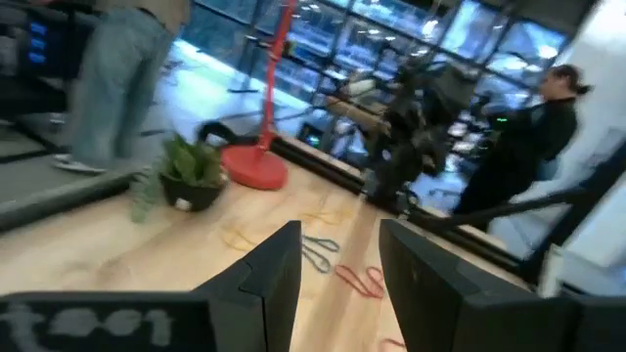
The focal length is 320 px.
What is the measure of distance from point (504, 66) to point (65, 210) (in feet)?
16.127

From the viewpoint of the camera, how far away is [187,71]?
4.870m

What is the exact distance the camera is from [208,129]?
2.415ft

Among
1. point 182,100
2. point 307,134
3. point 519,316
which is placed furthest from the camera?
point 182,100

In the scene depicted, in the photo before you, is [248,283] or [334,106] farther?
[334,106]

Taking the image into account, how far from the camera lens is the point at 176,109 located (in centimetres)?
345.2

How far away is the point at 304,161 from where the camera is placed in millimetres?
833

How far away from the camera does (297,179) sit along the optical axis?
748mm

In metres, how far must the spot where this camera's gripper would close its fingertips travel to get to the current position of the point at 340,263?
0.423

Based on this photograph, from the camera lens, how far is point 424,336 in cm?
7.5

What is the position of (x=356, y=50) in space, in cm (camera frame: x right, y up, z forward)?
(55.0, 171.6, 419.0)

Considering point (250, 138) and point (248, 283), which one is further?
point (250, 138)

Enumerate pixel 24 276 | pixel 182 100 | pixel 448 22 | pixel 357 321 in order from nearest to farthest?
1. pixel 24 276
2. pixel 357 321
3. pixel 182 100
4. pixel 448 22

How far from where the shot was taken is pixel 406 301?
0.277 feet

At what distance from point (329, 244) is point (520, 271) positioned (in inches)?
19.97

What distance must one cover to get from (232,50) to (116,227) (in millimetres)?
4855

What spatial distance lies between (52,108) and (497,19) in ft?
15.605

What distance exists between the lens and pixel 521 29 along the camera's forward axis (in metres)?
3.966

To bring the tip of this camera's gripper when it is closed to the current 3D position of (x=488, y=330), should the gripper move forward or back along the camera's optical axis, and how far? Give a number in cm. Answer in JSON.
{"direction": "back", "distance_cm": 5.7}

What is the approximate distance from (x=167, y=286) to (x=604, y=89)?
4.828m

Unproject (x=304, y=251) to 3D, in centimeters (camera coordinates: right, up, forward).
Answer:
(-1.6, -11.4, 50.3)

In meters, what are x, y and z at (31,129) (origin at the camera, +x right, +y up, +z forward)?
(-1.788, 0.317, 1.979)

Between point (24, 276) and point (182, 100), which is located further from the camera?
point (182, 100)

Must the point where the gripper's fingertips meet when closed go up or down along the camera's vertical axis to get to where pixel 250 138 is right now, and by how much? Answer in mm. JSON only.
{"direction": "up", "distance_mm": 122}

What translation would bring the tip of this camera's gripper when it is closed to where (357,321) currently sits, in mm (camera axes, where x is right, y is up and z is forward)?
(46, -167, 306)

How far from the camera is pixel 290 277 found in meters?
0.078
